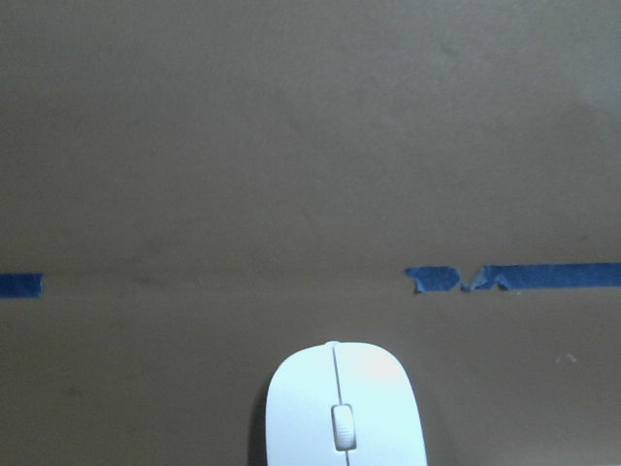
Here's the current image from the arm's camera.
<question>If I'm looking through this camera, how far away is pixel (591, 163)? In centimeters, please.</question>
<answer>17.9 cm</answer>
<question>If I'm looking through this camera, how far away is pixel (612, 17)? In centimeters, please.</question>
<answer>17.7 cm</answer>
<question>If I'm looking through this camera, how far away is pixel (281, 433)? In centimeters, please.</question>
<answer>16.0 cm</answer>
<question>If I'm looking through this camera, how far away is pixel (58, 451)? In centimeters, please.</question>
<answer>17.8 cm</answer>
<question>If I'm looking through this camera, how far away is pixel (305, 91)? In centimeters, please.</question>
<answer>17.5 cm</answer>
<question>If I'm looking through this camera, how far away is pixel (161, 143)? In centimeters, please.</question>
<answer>17.4 cm</answer>
